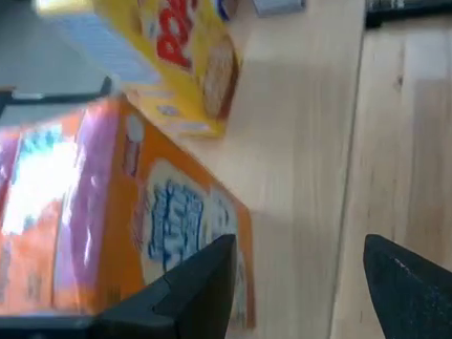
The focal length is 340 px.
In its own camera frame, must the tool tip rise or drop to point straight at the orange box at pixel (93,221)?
up
